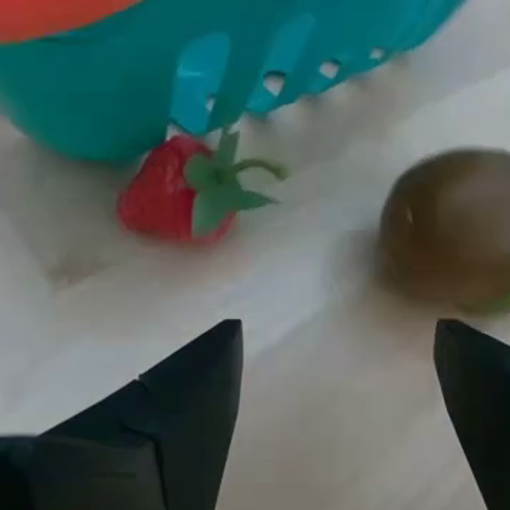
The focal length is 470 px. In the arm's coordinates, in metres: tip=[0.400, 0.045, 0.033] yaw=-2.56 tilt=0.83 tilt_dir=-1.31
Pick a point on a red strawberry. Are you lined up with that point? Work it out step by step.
Red strawberry: at (184, 194)
Spot straight below the gripper: (292, 374)
Offset right in the image ≈ -0.040 m
Offset up in the image ≈ 0.041 m
Image right, in the arm's axes = (cos(yaw), sin(yaw)) = (cos(-2.56), sin(-2.56)) = (-0.836, -0.549)
Image up, in the arm's axes = (-sin(yaw), cos(yaw)) = (0.549, -0.836)
Move = offset right * image right + offset up * image up = -0.040 * (-0.836, -0.549) + 0.041 * (0.549, -0.836) = (0.056, -0.012) m
New position = tip + move = (0.400, 0.045) + (0.056, -0.012) = (0.456, 0.033) m
Length of the move = sqrt(0.056^2 + (-0.012)^2) = 0.057 m
Lined up (within 0.02 m)? 0.057 >= 0.02, so no
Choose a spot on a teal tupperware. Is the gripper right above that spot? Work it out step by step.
Teal tupperware: at (127, 86)
Spot straight below the gripper: (292, 374)
Offset right in the image ≈ -0.058 m
Offset up in the image ≈ 0.058 m
Image right, in the arm's axes = (cos(yaw), sin(yaw)) = (cos(-2.56), sin(-2.56)) = (-0.836, -0.549)
Image up, in the arm's axes = (-sin(yaw), cos(yaw)) = (0.549, -0.836)
Move = offset right * image right + offset up * image up = -0.058 * (-0.836, -0.549) + 0.058 * (0.549, -0.836) = (0.080, -0.017) m
New position = tip + move = (0.400, 0.045) + (0.080, -0.017) = (0.480, 0.028) m
Length of the move = sqrt(0.080^2 + (-0.017)^2) = 0.082 m
Lined up (within 0.02 m)? 0.082 >= 0.02, so no
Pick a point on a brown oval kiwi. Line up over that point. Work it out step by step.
Brown oval kiwi: at (480, 232)
Spot straight below the gripper: (292, 374)
Offset right in the image ≈ 0.040 m
Offset up in the image ≈ 0.034 m
Image right, in the arm's axes = (cos(yaw), sin(yaw)) = (cos(-2.56), sin(-2.56)) = (-0.836, -0.549)
Image up, in the arm's axes = (-sin(yaw), cos(yaw)) = (0.549, -0.836)
Move = offset right * image right + offset up * image up = 0.040 * (-0.836, -0.549) + 0.034 * (0.549, -0.836) = (-0.015, -0.050) m
New position = tip + move = (0.400, 0.045) + (-0.015, -0.050) = (0.385, -0.005) m
Length of the move = sqrt((-0.015)^2 + (-0.050)^2) = 0.052 m
Lined up to begin with (within 0.02 m)? 0.052 >= 0.02, so no
